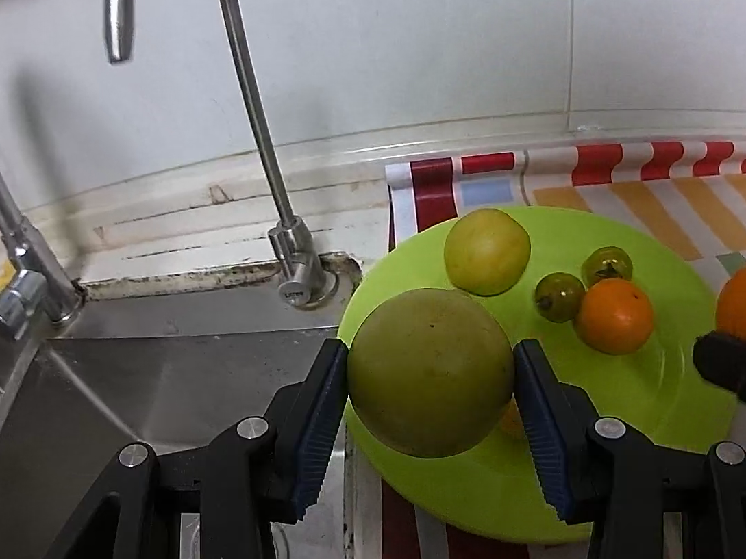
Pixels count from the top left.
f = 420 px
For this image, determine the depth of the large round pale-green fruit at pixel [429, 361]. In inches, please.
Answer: 4 inches
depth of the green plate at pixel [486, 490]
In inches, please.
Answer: 6 inches
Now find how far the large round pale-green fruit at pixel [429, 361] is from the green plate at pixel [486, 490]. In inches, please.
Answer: 4 inches
